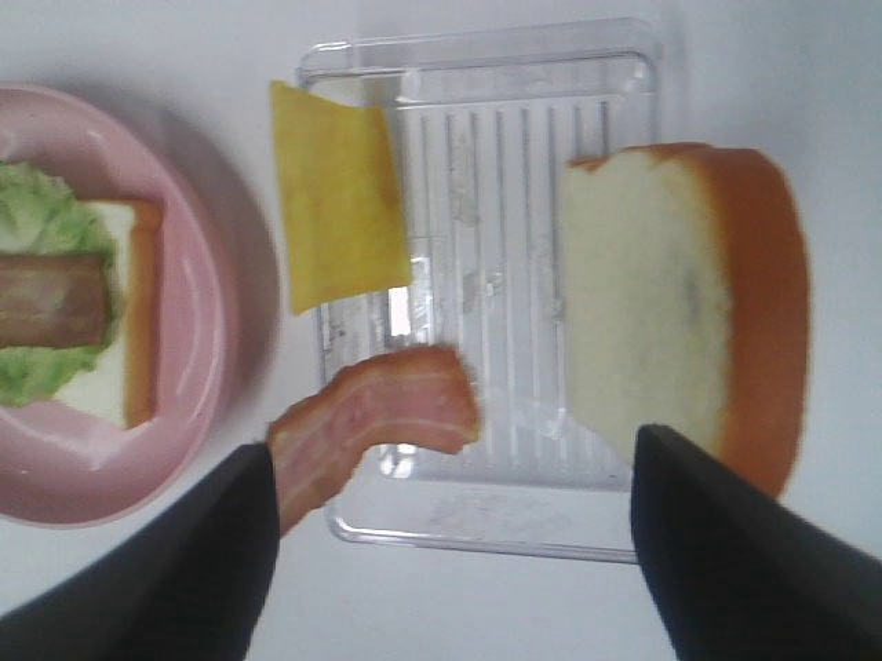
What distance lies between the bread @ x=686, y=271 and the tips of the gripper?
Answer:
Roughly 9.3 cm.
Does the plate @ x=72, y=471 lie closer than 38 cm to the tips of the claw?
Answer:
yes
